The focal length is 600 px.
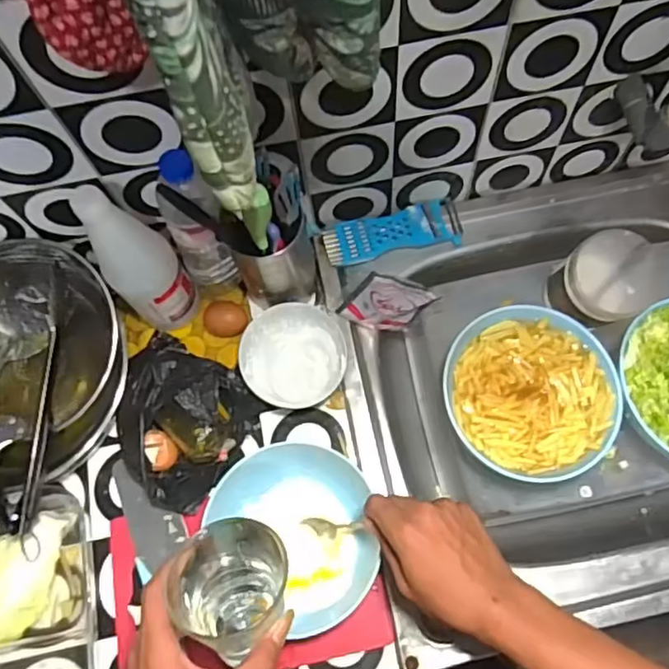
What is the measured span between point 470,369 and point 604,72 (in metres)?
0.33

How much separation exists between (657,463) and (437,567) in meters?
0.30

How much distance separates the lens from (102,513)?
68.5 centimetres

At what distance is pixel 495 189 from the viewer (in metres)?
0.76

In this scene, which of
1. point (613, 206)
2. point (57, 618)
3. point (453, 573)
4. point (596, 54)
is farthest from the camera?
point (613, 206)

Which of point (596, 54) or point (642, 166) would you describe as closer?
point (596, 54)

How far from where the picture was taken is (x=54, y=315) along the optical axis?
64.0cm

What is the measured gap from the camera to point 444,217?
75.7cm

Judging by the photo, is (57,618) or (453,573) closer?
(453,573)

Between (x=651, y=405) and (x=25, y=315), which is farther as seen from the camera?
(x=25, y=315)

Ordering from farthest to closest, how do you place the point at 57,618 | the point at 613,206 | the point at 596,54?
the point at 613,206, the point at 57,618, the point at 596,54

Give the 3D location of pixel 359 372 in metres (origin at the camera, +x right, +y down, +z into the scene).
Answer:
(0.030, 0.044, 0.704)

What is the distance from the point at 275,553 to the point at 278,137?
14.86 inches

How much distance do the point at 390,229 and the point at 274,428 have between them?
0.918ft

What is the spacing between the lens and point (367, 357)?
0.72 meters

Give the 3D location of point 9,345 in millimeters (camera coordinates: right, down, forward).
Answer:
(-363, 12, 691)

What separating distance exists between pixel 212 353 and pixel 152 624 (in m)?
0.34

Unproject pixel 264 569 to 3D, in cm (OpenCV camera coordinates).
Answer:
(-5.6, 18.7, 49.1)

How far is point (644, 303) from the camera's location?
0.63 metres

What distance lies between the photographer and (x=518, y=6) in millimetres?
498

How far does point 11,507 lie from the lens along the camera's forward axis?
60.0 centimetres

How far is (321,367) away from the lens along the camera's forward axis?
0.71 metres

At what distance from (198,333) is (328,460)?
23.0 centimetres
